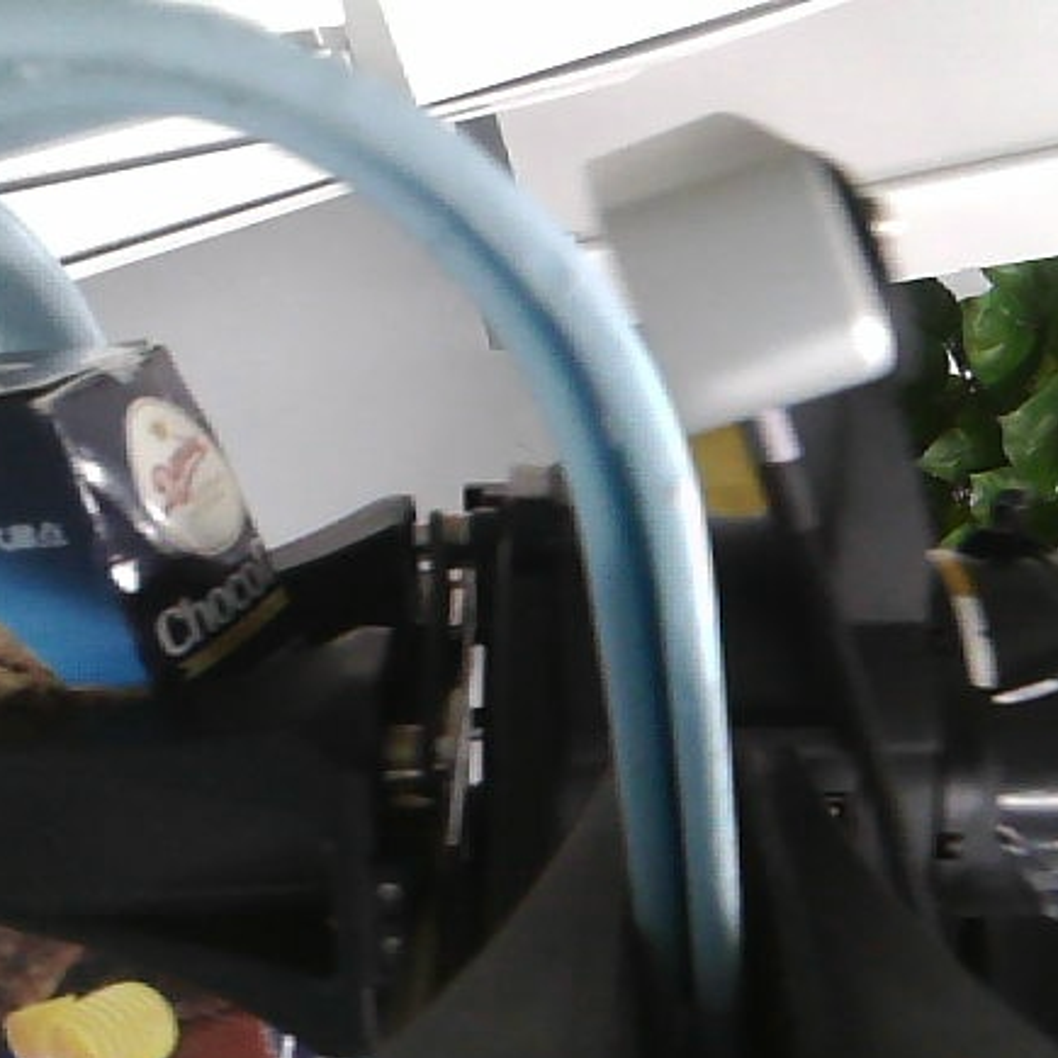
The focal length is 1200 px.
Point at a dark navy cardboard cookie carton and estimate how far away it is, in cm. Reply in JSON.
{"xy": [108, 558], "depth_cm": 15.2}
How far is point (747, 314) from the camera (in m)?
0.12
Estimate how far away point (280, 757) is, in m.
0.15
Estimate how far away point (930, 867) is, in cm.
17.0
